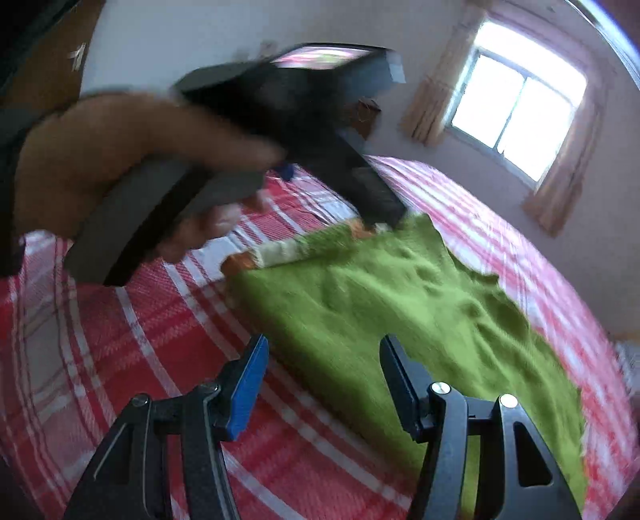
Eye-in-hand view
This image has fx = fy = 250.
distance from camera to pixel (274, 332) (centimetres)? Roughly 12.3 cm.
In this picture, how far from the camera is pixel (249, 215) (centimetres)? Roughly 19.9 cm.
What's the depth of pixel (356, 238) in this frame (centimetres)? Roughly 20.5 cm.
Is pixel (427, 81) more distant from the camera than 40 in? Yes.
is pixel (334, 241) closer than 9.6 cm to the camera No.
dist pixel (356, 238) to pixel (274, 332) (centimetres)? Roughly 11.5 cm.
